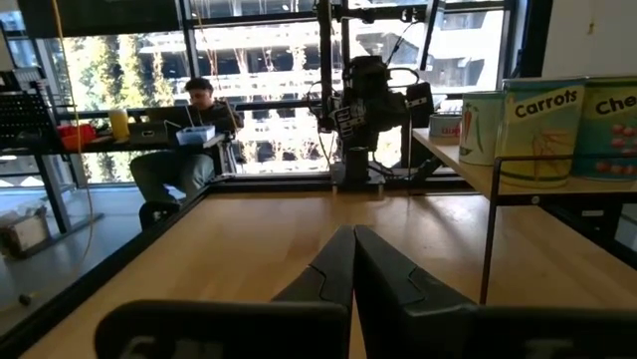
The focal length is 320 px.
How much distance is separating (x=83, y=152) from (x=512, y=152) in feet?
7.83

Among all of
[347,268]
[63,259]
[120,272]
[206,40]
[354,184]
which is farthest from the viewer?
[206,40]

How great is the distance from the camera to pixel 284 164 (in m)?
3.44

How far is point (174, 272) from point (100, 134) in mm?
2192

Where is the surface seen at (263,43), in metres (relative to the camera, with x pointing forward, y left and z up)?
(3.208, 0.583, 1.397)

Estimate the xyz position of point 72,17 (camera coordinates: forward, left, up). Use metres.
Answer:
(3.273, 2.565, 1.702)

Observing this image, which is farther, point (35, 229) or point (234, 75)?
point (234, 75)

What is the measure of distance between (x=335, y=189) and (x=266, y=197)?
6.50 inches

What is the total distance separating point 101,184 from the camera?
11.474ft

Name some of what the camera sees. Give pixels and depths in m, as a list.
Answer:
- thin dark leg (489, 234): 0.303 m

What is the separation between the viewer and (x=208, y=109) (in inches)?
98.06

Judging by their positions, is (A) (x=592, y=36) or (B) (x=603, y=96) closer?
(B) (x=603, y=96)

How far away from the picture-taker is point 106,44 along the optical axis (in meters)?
3.31

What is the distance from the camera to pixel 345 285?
6.5cm

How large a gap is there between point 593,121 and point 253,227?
0.51 m

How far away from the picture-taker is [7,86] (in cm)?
178.2

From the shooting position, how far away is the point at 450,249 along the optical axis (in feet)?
1.61

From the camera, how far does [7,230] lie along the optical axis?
224.6cm
